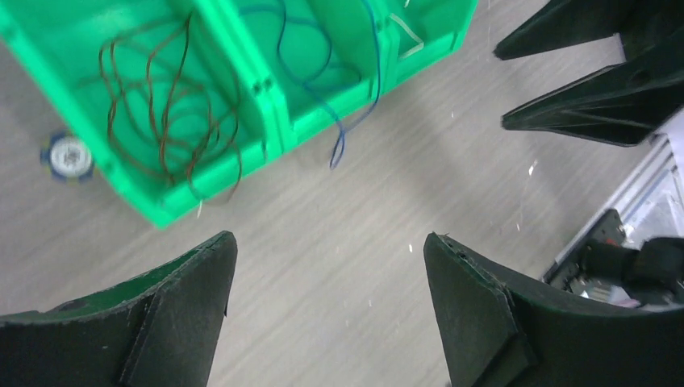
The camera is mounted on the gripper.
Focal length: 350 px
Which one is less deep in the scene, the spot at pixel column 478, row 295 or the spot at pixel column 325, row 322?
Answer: the spot at pixel column 478, row 295
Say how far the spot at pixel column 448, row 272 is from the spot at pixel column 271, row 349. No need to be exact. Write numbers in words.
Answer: two hundred ninety-five millimetres
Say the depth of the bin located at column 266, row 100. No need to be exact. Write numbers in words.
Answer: two hundred sixty-two millimetres
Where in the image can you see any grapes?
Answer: grapes not found
